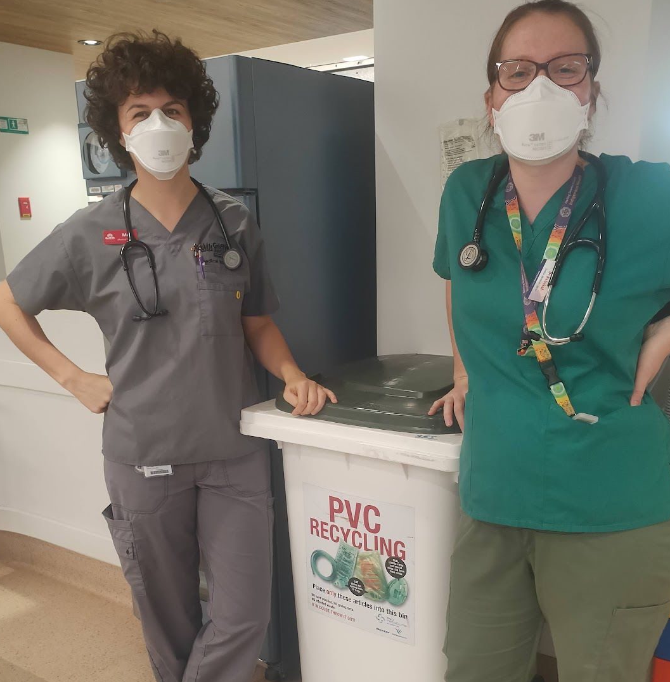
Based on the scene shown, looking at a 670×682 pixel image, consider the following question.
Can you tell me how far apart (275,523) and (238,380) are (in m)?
0.56

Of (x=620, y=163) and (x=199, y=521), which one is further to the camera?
(x=199, y=521)

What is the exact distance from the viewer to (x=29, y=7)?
11.9 ft

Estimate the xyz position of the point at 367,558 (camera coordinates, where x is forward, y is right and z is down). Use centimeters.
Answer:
(126, 6, 43)

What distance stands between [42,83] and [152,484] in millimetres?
4835

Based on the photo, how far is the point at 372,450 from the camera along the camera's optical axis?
1147 mm

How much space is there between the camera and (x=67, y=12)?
3.75m

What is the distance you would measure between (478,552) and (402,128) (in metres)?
1.03

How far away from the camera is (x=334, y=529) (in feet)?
4.25

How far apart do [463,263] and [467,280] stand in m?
0.03

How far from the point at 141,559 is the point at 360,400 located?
1.79ft

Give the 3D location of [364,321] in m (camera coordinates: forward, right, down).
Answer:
(1.86, 0.09, -0.06)

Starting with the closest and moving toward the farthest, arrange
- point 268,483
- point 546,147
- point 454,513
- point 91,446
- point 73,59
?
point 546,147 < point 454,513 < point 268,483 < point 91,446 < point 73,59

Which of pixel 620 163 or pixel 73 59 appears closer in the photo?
pixel 620 163

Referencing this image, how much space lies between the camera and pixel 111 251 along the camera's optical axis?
3.95 feet

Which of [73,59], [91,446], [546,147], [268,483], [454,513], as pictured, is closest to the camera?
[546,147]

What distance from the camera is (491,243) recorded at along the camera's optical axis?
96 centimetres

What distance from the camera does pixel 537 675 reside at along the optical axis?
154cm

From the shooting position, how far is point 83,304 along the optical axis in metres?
1.28

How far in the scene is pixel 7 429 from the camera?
235cm

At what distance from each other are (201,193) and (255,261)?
176 mm

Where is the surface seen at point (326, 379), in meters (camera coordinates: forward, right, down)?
(1.37, -0.02, 0.08)

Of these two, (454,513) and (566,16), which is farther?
(454,513)
